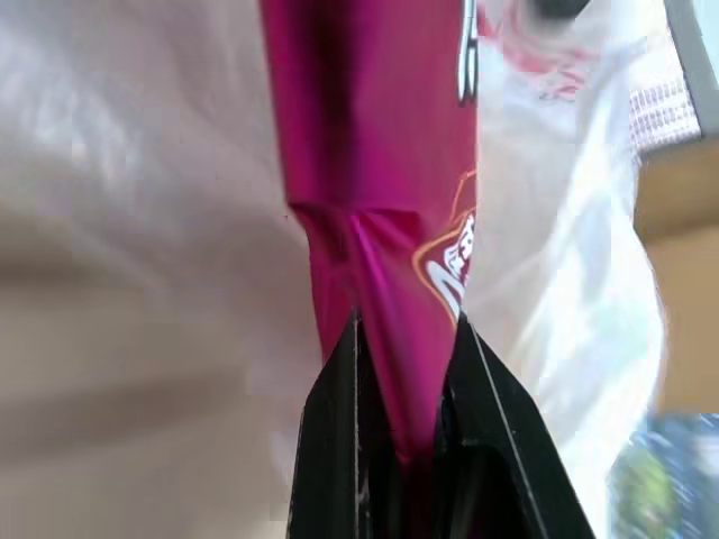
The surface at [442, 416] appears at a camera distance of 6.5 cm.
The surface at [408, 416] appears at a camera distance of 6.3 cm.
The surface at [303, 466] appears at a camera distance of 5.7 cm.
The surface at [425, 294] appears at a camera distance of 6.7 cm.
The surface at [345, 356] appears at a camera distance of 6.6 cm.
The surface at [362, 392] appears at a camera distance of 6.3 cm.
